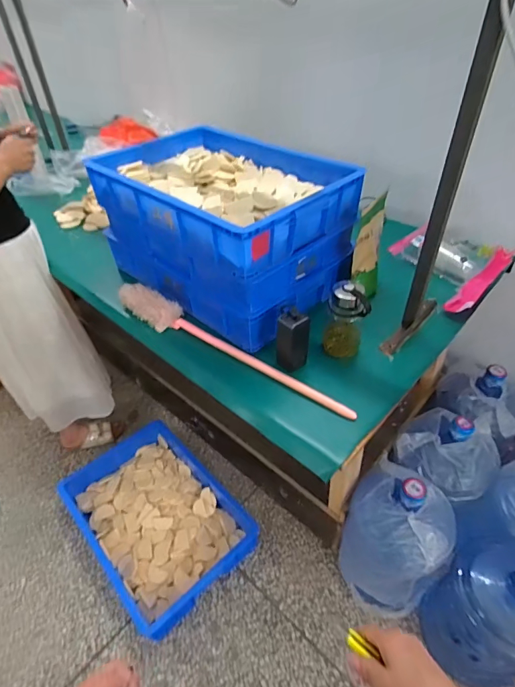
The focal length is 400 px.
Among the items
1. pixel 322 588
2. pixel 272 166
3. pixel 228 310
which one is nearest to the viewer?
pixel 228 310

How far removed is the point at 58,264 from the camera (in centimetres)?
128.2

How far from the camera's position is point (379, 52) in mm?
1009

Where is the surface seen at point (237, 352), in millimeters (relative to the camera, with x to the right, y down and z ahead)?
(-44, 20, 905)

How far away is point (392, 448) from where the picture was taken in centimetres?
113.6

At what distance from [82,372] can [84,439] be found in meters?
0.35

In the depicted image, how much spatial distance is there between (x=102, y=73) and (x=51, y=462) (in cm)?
175.9

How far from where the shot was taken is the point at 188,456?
4.633 ft

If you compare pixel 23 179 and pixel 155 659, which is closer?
pixel 155 659

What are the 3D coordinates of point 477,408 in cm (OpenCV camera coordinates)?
(62.2, 18.3, 114.3)

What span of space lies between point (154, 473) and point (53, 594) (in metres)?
0.43

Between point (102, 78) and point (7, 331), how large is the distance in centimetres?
144.2

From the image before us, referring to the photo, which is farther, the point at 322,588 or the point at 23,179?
the point at 23,179

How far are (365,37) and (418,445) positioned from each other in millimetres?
1058

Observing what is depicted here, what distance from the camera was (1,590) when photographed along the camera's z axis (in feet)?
3.94

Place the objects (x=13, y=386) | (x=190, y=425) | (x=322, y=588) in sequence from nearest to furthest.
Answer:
(x=322, y=588)
(x=13, y=386)
(x=190, y=425)

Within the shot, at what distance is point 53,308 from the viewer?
117.8 cm

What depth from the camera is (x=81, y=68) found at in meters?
1.87

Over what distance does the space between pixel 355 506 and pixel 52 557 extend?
3.135 feet

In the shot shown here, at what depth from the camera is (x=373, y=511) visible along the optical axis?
38.05 inches

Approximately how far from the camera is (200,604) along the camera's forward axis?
3.782 ft

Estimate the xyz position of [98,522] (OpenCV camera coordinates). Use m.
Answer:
(-0.504, 0.570, 1.286)

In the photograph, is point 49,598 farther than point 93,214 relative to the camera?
No
